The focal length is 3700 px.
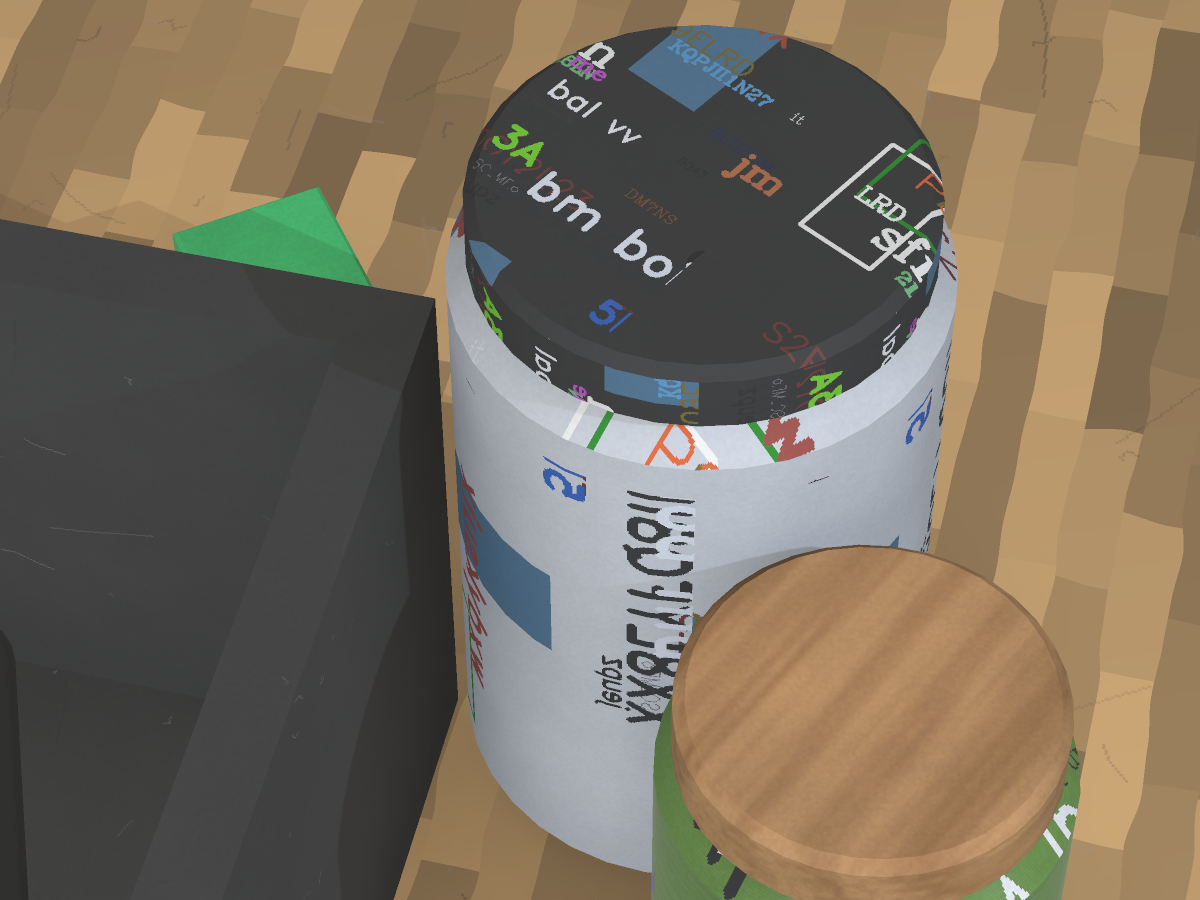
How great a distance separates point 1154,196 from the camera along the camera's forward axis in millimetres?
807

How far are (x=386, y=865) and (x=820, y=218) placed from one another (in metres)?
0.16

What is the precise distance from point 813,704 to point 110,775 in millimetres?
177

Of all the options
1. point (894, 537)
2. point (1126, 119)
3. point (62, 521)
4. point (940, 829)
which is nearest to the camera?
point (940, 829)

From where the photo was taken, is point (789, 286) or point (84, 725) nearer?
point (789, 286)

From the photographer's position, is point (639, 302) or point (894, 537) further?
point (894, 537)

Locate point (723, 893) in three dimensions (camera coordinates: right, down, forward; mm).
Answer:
(20, 71, 591)

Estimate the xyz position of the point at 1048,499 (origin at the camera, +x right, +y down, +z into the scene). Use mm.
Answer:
(92, 10, 755)

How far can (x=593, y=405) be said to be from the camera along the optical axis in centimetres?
59.9

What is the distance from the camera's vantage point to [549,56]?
83.4 cm

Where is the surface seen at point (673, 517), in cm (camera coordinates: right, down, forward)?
(1.2, 1.1, 60.7)

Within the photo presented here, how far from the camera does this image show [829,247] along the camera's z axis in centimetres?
59.9

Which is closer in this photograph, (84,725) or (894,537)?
(894,537)

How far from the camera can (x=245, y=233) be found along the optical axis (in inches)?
29.85

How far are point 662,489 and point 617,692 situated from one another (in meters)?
0.06

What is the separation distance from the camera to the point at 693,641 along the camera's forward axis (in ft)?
1.97

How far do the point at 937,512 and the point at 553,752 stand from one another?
11.7 centimetres

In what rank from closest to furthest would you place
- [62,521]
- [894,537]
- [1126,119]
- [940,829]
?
[940,829]
[894,537]
[62,521]
[1126,119]

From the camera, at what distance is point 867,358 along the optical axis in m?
0.59

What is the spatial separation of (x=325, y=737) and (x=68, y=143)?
0.817ft

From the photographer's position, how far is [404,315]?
2.063 ft

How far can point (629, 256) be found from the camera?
59.8cm

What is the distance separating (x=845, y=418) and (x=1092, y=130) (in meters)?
0.24
